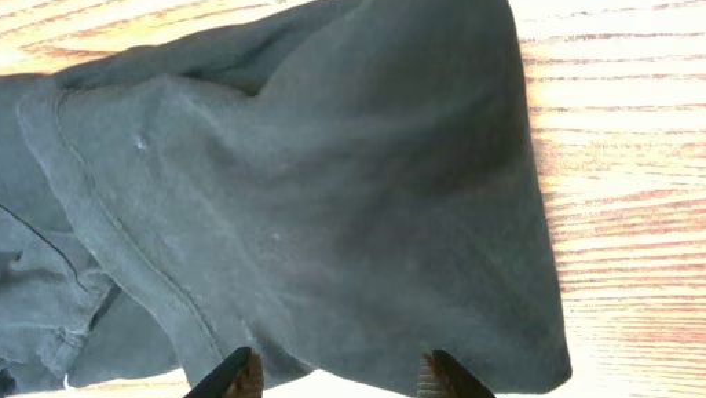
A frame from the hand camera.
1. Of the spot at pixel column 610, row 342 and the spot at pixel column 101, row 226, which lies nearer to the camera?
Going with the spot at pixel column 610, row 342.
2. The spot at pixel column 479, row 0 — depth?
It's about 143 mm away.
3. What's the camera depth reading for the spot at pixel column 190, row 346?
That's 213 mm.
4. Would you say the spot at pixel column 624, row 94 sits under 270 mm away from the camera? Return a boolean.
true
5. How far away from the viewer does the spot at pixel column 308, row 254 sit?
Somewhere near 179 mm.
